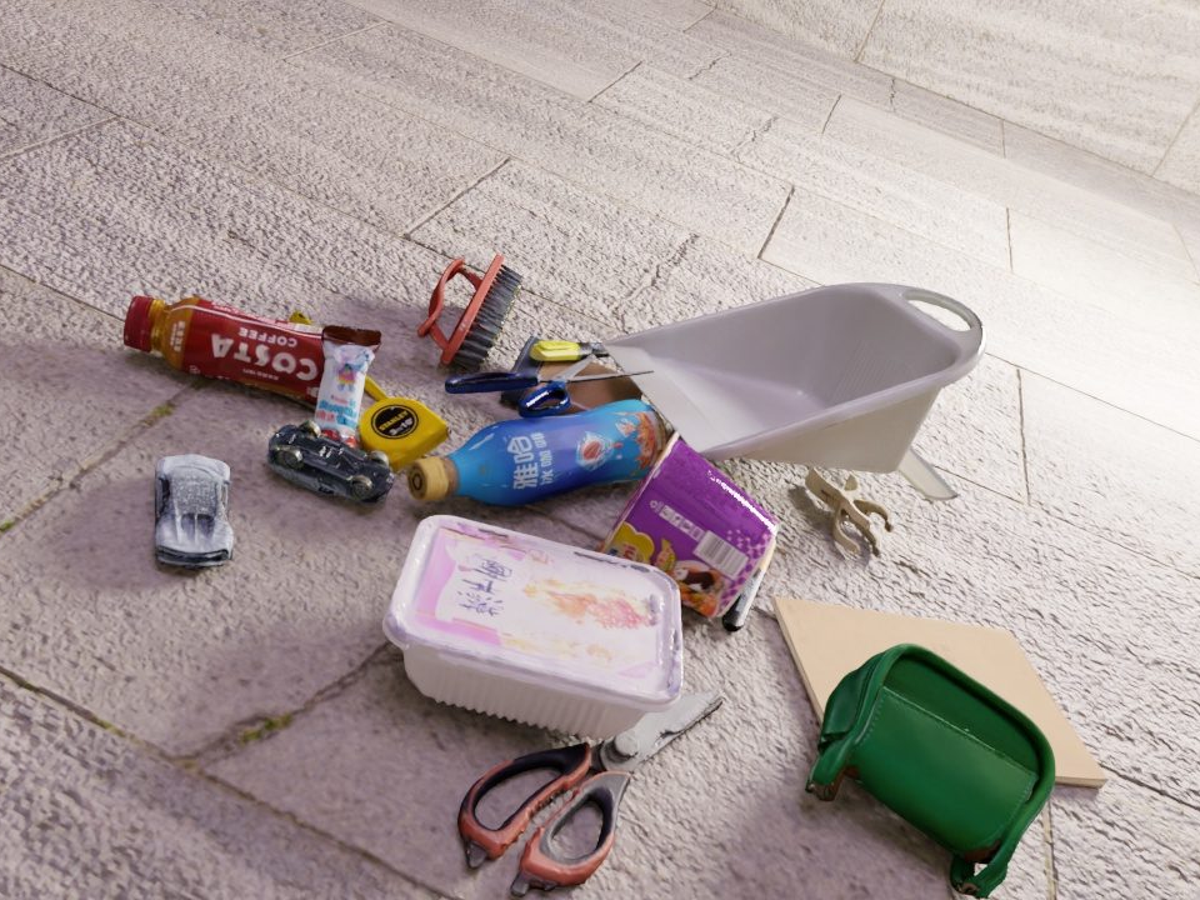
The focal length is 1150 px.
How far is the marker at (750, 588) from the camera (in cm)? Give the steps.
Edge pixels: (775, 546), (722, 625)
Actual span parallel to the image plane ≈ 7.1 cm
Span in the image = √((775 - 722)² + (625 - 546)²) = 95 px
Distance from the camera = focal length × actual span / span in the image = 1150 × 7.1 / 95 = 85.9 cm
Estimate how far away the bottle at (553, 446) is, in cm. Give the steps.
Edge pixels: (409, 486), (665, 430)
Actual span parallel to the image plane ≈ 19.7 cm
Span in the image = √((665 - 409)² + (486 - 430)²) = 262 px
Distance from the camera = focal length × actual span / span in the image = 1150 × 19.7 / 262 = 86.5 cm
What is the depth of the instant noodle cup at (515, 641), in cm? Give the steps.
Edge pixels: (390, 598), (684, 674)
Actual span parallel to the image plane ≈ 18.4 cm
Span in the image = √((684 - 390)² + (674 - 598)²) = 304 px
Distance from the camera = focal length × actual span / span in the image = 1150 × 18.4 / 304 = 69.6 cm
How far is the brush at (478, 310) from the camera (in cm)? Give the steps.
Edge pixels: (498, 254), (448, 365)
Actual span parallel to the image plane ≈ 10.8 cm
Span in the image = √((498 - 448)² + (365 - 254)²) = 122 px
Distance from the camera = focal length × actual span / span in the image = 1150 × 10.8 / 122 = 101.8 cm
